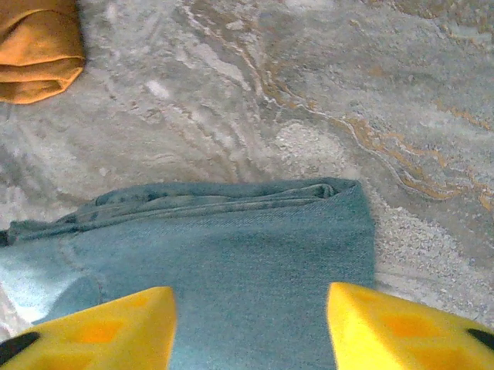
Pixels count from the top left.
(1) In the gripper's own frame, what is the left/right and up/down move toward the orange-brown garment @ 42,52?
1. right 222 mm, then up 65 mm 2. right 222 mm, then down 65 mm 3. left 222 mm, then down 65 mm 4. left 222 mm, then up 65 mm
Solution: 4. left 222 mm, then up 65 mm
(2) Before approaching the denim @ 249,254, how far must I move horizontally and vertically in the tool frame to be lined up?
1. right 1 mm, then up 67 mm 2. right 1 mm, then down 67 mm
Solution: 2. right 1 mm, then down 67 mm
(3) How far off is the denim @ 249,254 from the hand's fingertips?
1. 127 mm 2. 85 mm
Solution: 1. 127 mm
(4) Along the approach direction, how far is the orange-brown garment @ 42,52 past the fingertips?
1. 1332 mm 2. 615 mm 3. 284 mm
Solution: 3. 284 mm
